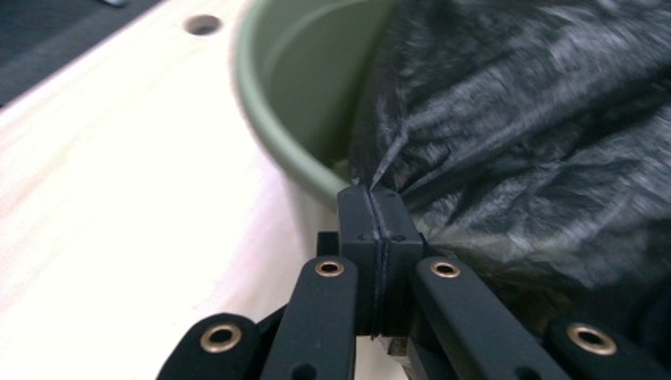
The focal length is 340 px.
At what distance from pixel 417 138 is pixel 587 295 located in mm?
84

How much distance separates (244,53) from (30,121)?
14.45 inches

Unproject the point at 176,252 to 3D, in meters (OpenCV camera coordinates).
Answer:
(-0.143, 0.056, 0.308)

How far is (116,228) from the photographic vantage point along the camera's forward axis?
0.317m

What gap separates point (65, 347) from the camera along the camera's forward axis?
0.263 m

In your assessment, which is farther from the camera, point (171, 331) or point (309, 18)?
point (171, 331)

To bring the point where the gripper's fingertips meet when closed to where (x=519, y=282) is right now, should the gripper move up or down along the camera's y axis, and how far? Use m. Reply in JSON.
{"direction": "down", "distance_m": 0.021}

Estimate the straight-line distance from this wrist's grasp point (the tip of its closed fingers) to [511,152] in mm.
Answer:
76

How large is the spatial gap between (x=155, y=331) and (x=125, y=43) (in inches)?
15.05

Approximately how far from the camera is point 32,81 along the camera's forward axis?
4.321 ft

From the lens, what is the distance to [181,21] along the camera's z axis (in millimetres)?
486

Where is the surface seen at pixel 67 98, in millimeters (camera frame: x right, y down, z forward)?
(-313, -106, 397)

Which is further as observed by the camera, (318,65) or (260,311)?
(260,311)

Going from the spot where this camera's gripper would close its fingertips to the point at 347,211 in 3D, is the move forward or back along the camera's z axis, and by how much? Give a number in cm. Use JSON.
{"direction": "back", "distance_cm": 2.1}

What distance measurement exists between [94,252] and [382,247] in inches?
12.60

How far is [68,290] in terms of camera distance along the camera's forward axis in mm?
286

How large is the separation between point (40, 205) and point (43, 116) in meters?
0.120

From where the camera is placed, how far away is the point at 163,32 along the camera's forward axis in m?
0.471

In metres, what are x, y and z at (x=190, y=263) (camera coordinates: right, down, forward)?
(-0.128, 0.065, 0.303)

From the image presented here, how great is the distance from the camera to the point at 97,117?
1.262ft

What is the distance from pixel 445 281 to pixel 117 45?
0.535 meters

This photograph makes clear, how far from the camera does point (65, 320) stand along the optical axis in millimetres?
273

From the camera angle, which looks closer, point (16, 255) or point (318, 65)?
point (318, 65)

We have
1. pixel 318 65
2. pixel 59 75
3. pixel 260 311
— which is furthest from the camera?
pixel 59 75

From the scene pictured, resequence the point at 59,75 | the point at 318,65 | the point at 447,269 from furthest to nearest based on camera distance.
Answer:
1. the point at 59,75
2. the point at 318,65
3. the point at 447,269

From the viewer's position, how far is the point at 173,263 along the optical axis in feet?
0.991

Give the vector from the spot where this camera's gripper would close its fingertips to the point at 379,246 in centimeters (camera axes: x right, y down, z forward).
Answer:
(0.1, 0.6, -3.3)
